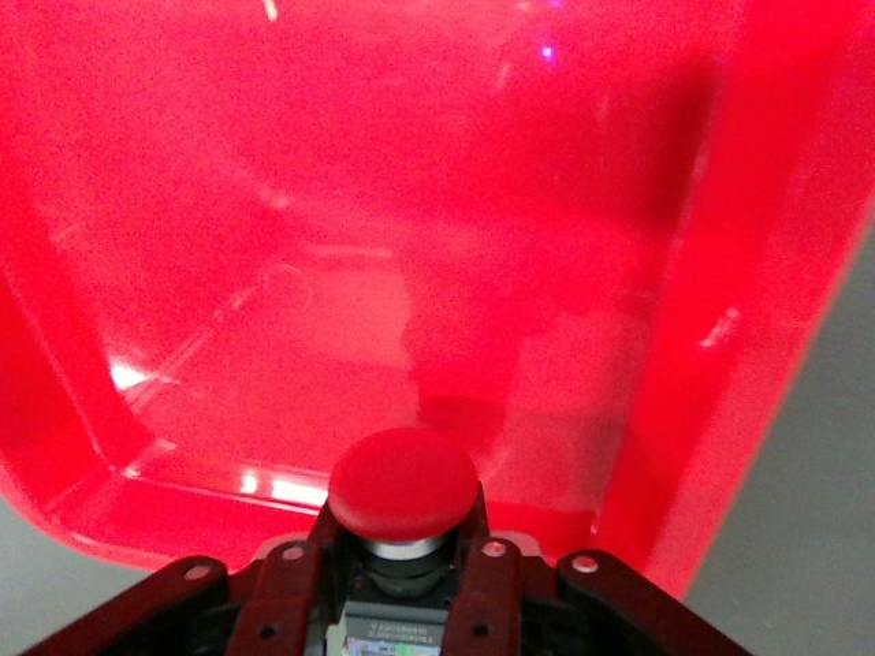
In the real scene, the red button @ 405,485 and the red tray @ 551,233 are separated by 2.9 inches, point to point.
Edge to edge, the red button spans 1.5 inches.
Looking through the camera, the red button is about 5.2 inches away.
